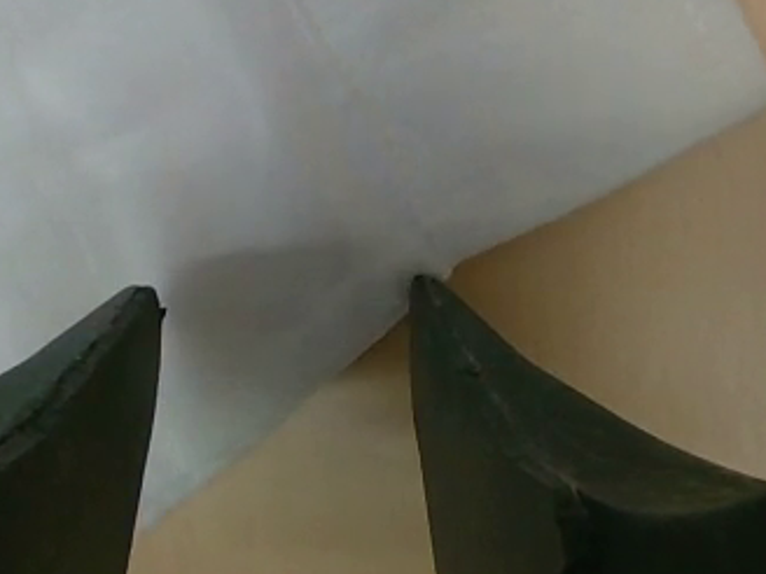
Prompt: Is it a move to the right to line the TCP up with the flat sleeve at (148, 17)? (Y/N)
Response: N

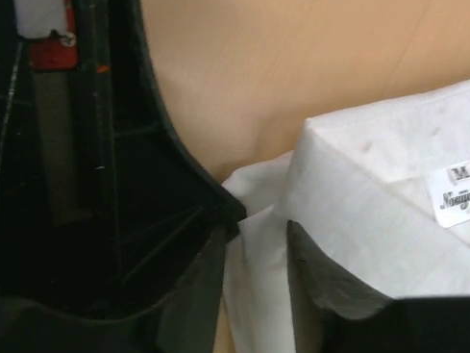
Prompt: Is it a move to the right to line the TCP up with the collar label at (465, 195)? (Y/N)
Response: Y

